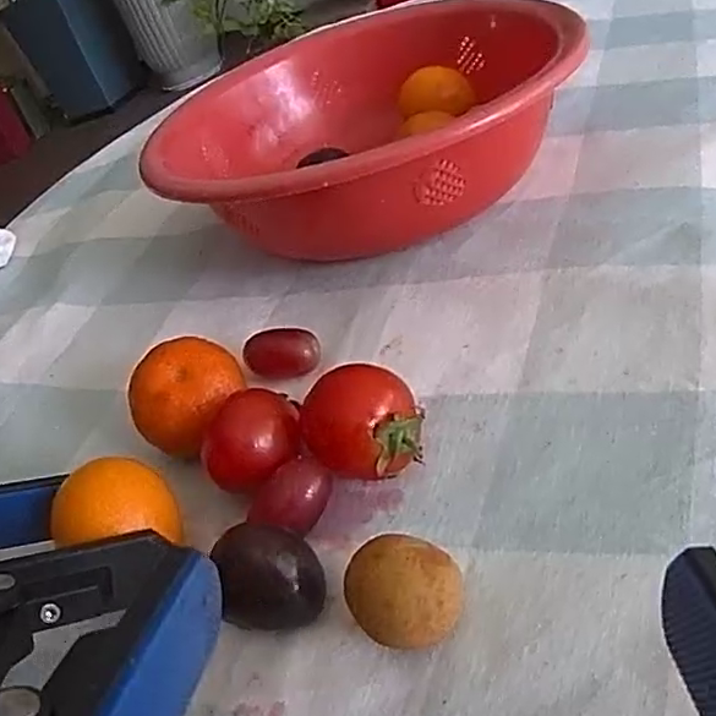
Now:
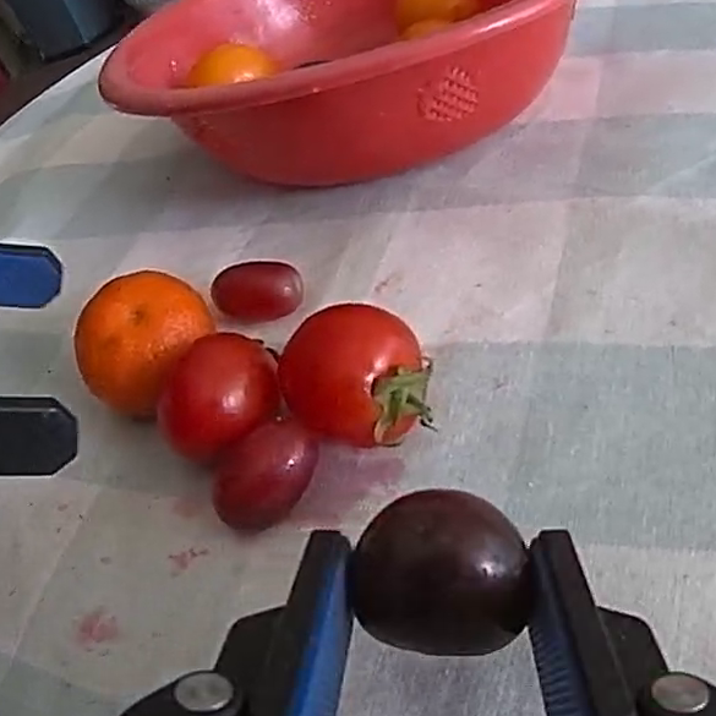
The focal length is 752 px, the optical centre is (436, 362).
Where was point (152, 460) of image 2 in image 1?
[197, 493]
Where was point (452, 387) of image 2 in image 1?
[441, 431]
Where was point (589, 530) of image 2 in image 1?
[546, 541]
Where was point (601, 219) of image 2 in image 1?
[570, 287]
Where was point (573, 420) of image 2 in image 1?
[538, 455]
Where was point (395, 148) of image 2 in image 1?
[397, 229]
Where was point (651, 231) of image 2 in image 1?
[612, 296]
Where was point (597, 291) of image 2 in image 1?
[563, 349]
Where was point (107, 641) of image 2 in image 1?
hidden
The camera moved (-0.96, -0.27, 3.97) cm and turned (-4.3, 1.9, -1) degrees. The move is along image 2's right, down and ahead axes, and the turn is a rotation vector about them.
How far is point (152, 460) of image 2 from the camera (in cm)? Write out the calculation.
Match in image 1: (197, 493)
Lens distortion: too large to triangulate
Estimated depth: about 18.9 cm
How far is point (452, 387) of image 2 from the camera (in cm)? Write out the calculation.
Match in image 1: (441, 431)
Lens distortion: small
Corrected for the turn = (441, 431) rotated by (4.3, -1.9, 1) degrees = (415, 374)
Parallax in x = 415 - 452 = -37 px
Pixels from centre = 415 - 436 = -21 px
Depth = (focal length * move right - pixels from centre * move ahead) / parallax = (752 * (-0.96) - (-21) * 3.97) / (-37) = (-721.92 - (-83.37)) / (-37) = -638.55 / (-37) = 17.3 cm
